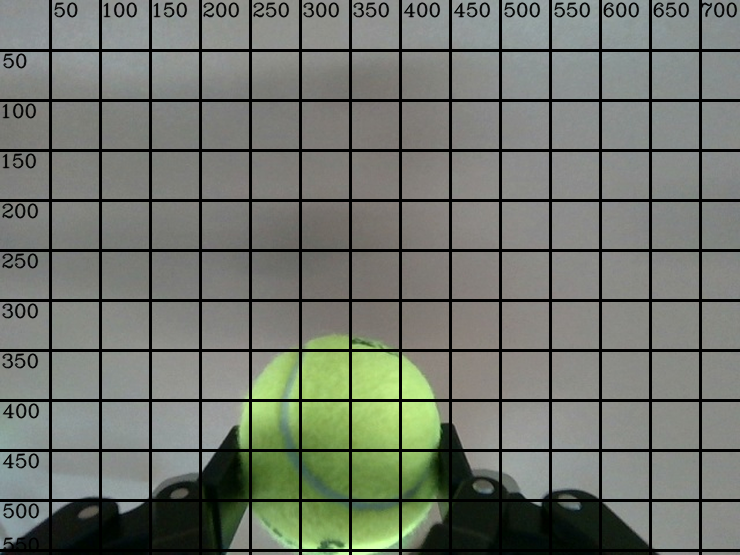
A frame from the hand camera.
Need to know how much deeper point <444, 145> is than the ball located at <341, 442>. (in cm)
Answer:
approximately 24.0 centimeters
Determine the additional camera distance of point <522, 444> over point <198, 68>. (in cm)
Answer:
approximately 13.1 centimeters
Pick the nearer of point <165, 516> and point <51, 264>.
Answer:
point <165, 516>
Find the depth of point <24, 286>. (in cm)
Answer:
approximately 49.6 centimeters
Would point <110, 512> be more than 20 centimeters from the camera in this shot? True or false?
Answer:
false
